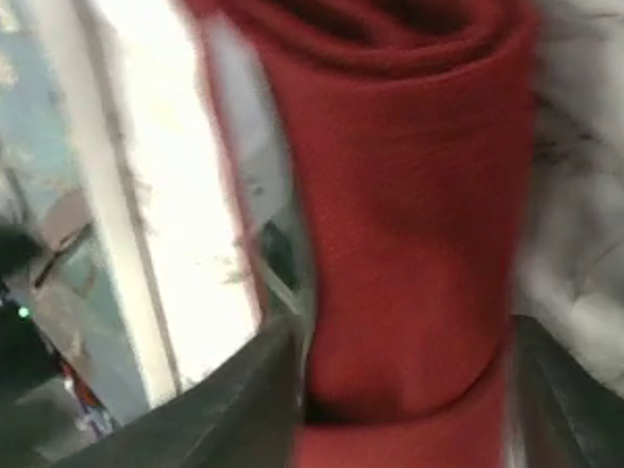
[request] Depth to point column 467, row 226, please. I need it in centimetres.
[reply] About 13.2 cm.
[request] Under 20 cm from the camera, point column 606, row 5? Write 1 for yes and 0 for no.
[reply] 1
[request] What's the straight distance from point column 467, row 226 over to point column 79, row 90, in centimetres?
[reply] About 18.9 cm.
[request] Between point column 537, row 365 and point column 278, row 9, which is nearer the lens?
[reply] Point column 537, row 365.
